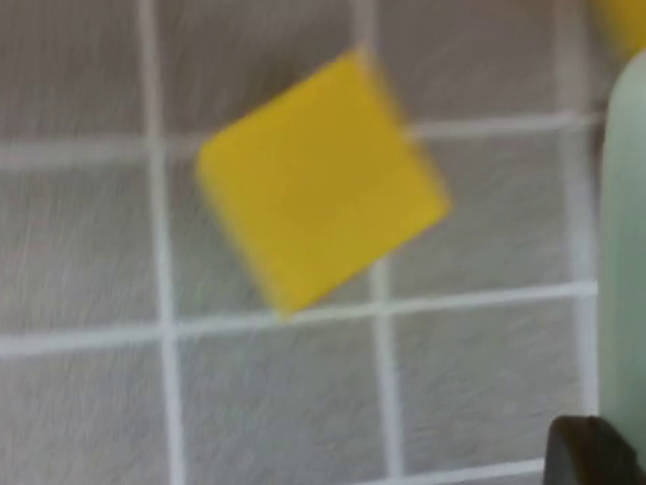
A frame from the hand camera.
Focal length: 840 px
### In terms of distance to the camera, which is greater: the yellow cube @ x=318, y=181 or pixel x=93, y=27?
pixel x=93, y=27

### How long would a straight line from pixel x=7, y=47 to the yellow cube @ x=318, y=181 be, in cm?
8.2 cm

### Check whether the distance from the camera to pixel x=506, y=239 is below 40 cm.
yes

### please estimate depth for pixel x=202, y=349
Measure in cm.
19.6 cm

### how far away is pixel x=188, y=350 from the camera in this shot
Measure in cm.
19.5 cm

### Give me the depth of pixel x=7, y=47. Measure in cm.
19.8 cm

